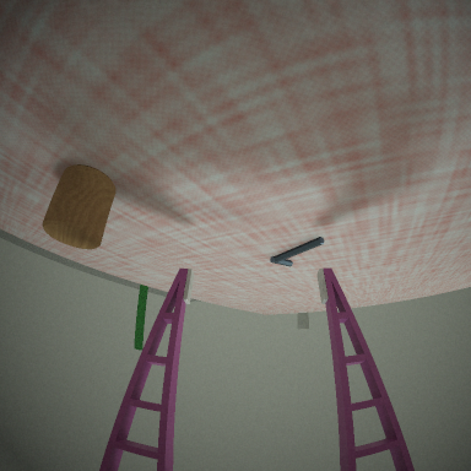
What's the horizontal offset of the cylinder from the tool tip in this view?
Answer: It comes to 73 mm left.
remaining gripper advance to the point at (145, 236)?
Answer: Around 35 mm forward.
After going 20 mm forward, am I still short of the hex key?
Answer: yes
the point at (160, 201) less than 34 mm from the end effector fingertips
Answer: no
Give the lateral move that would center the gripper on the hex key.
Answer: From here, 30 mm right.
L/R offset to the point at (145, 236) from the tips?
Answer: 80 mm left or so.
